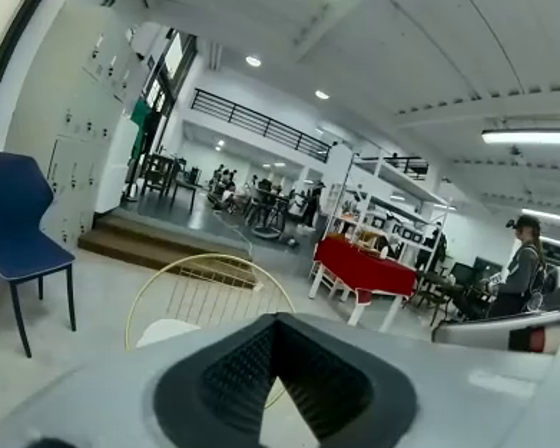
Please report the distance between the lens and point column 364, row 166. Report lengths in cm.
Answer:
291.0
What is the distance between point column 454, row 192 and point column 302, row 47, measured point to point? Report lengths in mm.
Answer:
4740
